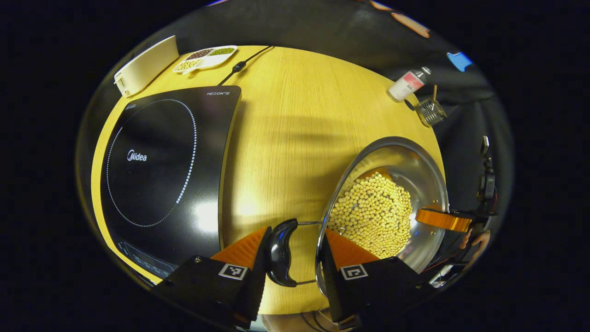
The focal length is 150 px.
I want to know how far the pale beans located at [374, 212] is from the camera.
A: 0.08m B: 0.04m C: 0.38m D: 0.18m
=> D
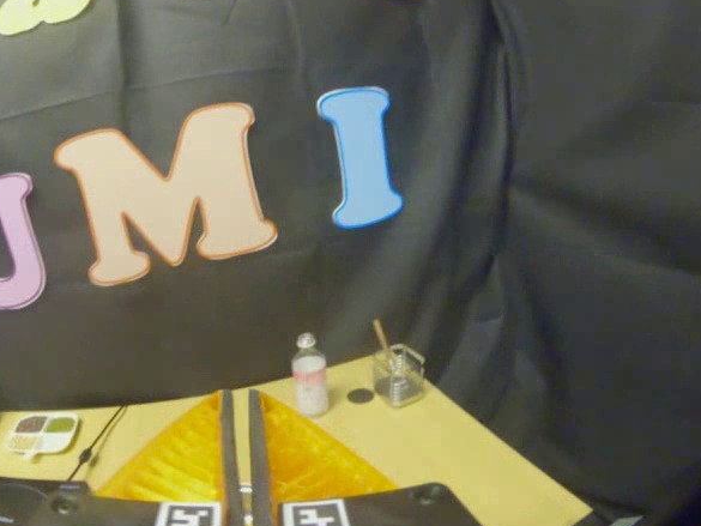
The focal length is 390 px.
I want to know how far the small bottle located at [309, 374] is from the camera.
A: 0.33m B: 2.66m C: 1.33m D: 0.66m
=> D
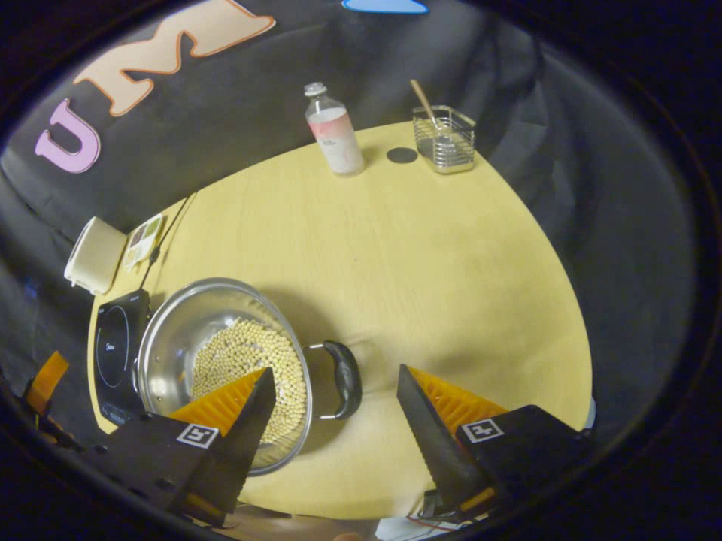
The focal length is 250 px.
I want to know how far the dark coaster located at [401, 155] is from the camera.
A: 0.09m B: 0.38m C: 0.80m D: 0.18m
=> B
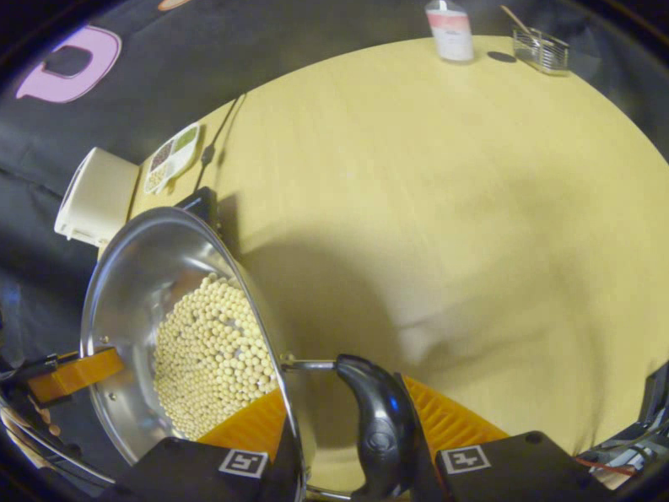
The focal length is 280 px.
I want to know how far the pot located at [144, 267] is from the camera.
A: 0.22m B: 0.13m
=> A
